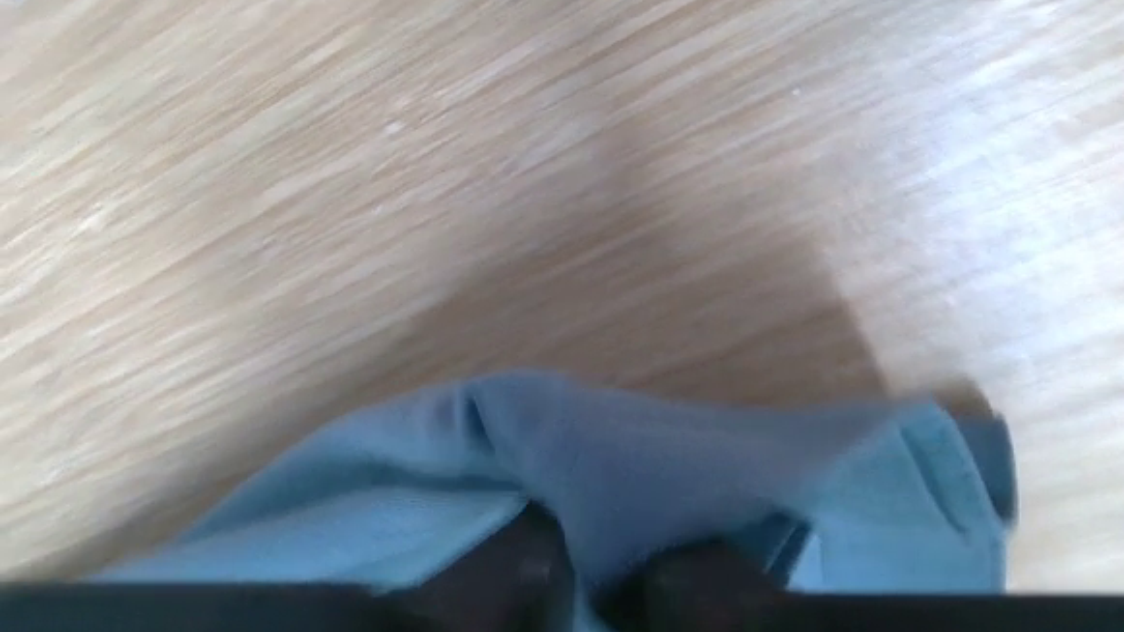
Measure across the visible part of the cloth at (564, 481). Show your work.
Real size ≈ 22.9 cm
Edge pixels: (253, 479), (1015, 486)
Size in the image = √((1015 - 253)² + (486 - 479)²) = 762 px
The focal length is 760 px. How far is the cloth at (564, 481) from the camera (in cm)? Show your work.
Depth = focal length · real size / size in the image = 760 · 22.9 / 762 = 22.8 cm
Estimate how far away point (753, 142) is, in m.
0.190
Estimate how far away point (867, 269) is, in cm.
19.9
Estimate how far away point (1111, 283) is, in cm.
19.2
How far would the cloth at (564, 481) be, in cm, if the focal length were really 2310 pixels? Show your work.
Depth = focal length · real size / size in the image = 2310 · 22.9 / 762 = 69.4 cm
